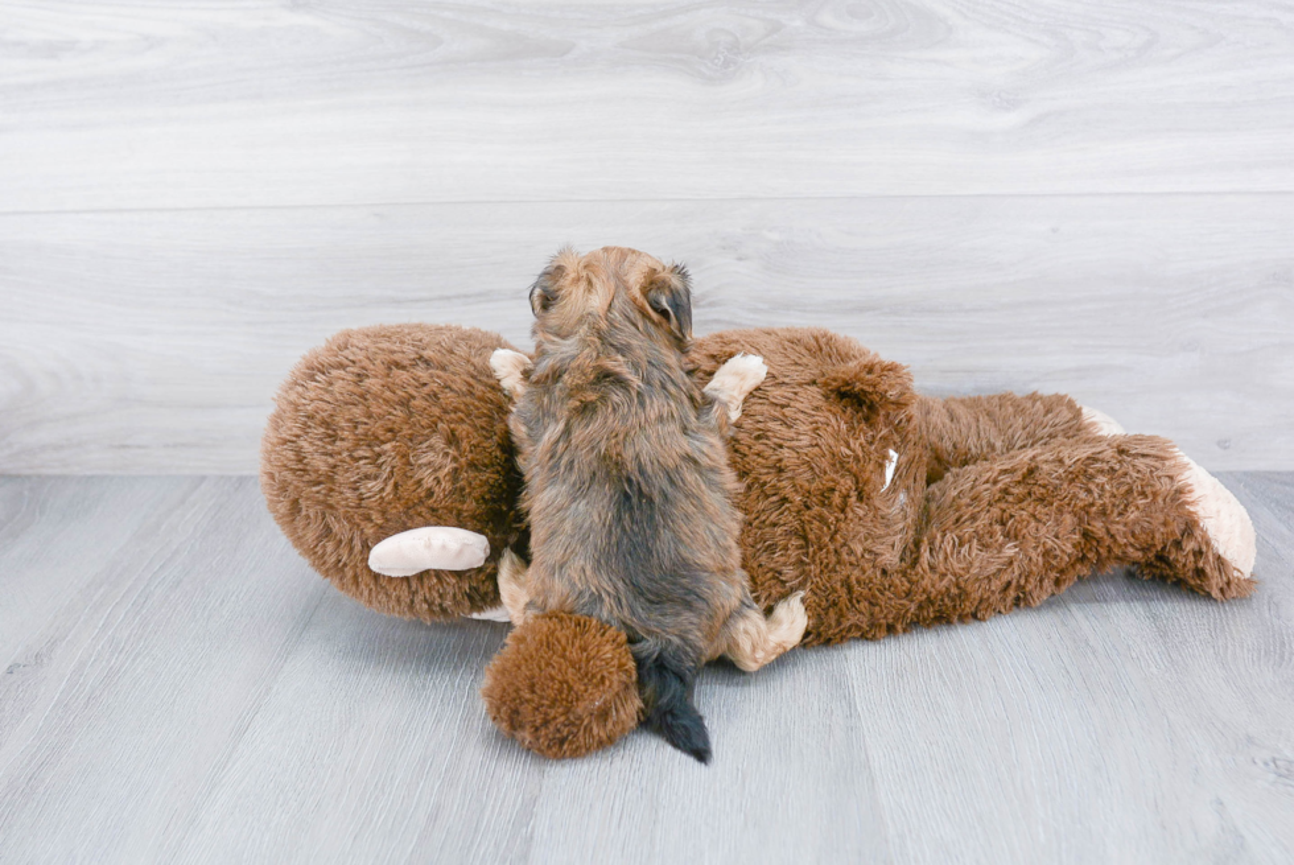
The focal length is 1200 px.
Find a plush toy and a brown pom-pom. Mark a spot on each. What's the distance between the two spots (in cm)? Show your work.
Plush toy: pixel (800, 499), depth ≈ 67.6 cm
Brown pom-pom: pixel (564, 686), depth ≈ 59.2 cm
Offset across the image ≈ 15.4 cm
Depth offset = 67.6 - 59.2 = 8.4 cm
Distance = sqrt(offset across the image^2 + depth offset^2) = sqrt(15.4^2 + 8.4^2) = 17.5 cm
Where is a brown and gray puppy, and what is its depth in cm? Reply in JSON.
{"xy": [634, 481], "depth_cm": 62.1}
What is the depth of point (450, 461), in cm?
66.9
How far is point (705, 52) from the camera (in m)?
0.779
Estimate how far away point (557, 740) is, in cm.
60.2
